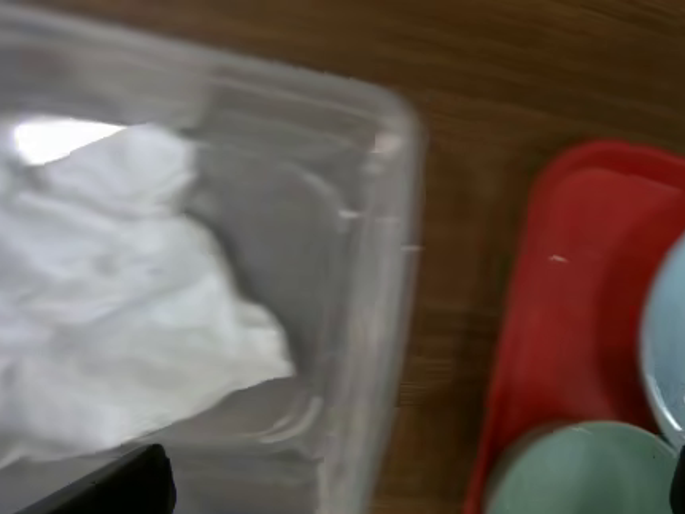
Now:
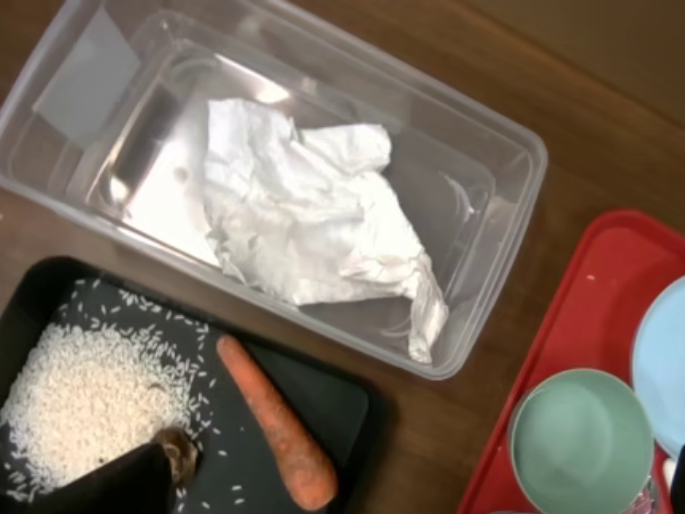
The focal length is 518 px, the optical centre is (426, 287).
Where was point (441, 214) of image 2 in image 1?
[302, 232]
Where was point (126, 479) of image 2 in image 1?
on the gripper
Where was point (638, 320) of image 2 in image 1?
[639, 302]
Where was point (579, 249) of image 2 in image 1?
[530, 223]
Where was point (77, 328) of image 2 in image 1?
out of view
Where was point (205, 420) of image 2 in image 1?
out of view
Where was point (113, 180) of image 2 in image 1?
out of view
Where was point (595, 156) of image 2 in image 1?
[525, 65]
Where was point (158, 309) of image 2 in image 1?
out of view
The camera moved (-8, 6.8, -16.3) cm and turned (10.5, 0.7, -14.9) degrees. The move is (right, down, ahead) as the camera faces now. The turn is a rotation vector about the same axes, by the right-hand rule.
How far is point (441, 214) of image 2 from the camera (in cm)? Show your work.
Match in image 1: (302, 232)
Lens distortion: small
Corrected for the turn = (302, 232) rotated by (-10.5, -0.7, 14.9) degrees = (302, 295)
Disparity in x = 302 - 441 = -139 px
Pixels from centre = 302 - 426 = -124 px
Depth = (focal length × move right - pixels from centre × move ahead) / disparity = (518 × (-8) - (-124) × (-16.3)) / (-139) = (-4144 - 2021.2) / (-139) = -6165.2 / (-139) = 44.4 cm
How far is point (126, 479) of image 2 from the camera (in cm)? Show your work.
Match in image 1: it moves with the camera, so can't triangulate
Estimated depth ≈ 8.1 cm
